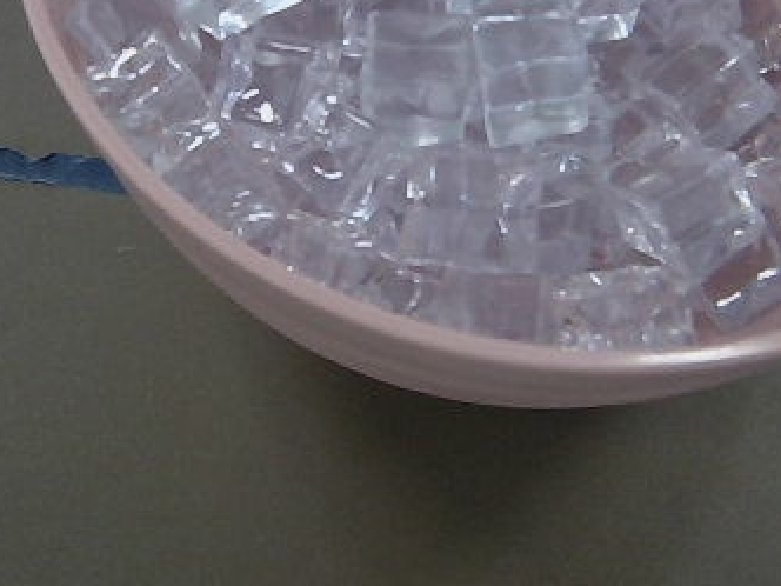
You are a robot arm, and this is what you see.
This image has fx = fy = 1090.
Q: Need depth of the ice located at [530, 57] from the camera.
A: 22.3 cm
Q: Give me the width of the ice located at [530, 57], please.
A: 2.2 cm
